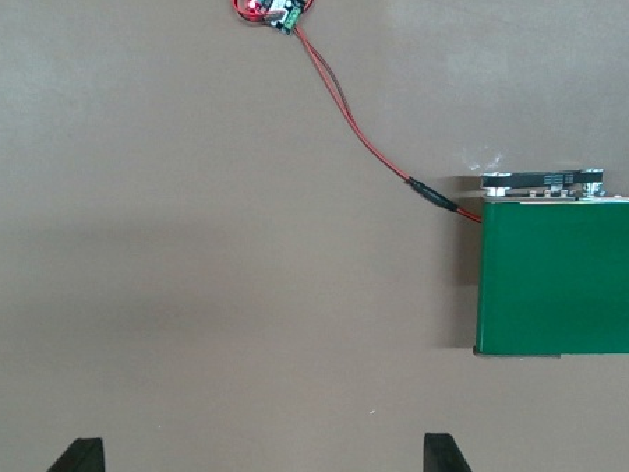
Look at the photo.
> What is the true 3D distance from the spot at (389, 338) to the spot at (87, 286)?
Around 34.2 cm, point to point.
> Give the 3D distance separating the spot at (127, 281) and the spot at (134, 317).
Around 4.3 cm, point to point.
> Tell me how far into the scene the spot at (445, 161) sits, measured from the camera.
Roughly 56.0 cm.
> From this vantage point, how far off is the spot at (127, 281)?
The camera is 59.2 cm from the spot at (127, 281).
